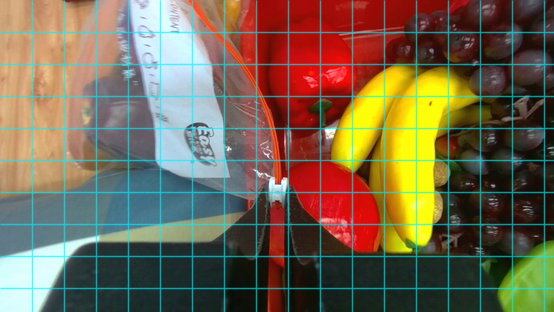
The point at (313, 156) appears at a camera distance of 0.28 metres.
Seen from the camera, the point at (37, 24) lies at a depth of 0.36 metres.
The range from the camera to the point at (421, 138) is 0.17 metres.
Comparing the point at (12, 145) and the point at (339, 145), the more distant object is the point at (12, 145).
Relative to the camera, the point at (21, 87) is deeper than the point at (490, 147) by 0.15 metres.
